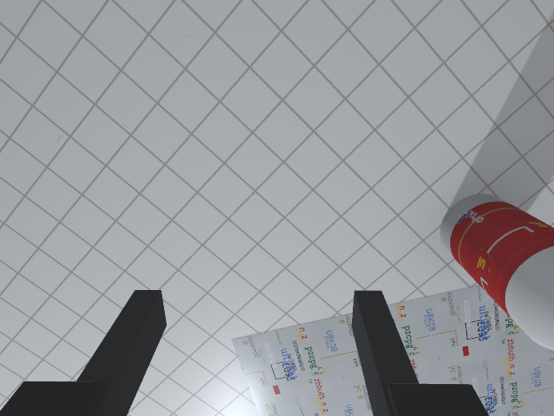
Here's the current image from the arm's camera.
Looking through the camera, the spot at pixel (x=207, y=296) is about 10 inches away.
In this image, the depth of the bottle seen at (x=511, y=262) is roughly 7 inches.
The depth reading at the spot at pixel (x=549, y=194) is 9 inches.
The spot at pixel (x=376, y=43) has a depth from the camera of 8 inches.
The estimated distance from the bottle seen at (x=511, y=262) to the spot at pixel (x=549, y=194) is 4 inches.
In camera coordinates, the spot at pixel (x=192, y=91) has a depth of 8 inches.
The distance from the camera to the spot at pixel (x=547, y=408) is 11 inches.
